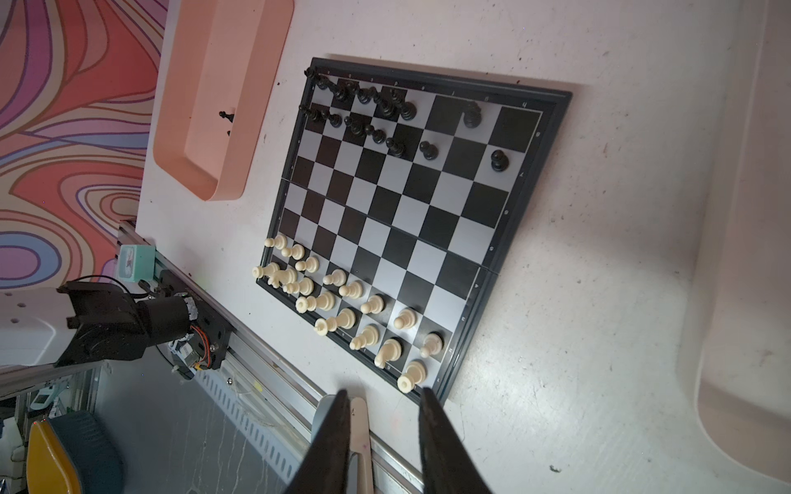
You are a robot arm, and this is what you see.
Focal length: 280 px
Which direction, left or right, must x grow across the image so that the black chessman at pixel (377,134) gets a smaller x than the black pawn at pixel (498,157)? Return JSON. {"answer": "right"}
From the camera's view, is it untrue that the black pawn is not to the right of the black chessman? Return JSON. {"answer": "yes"}
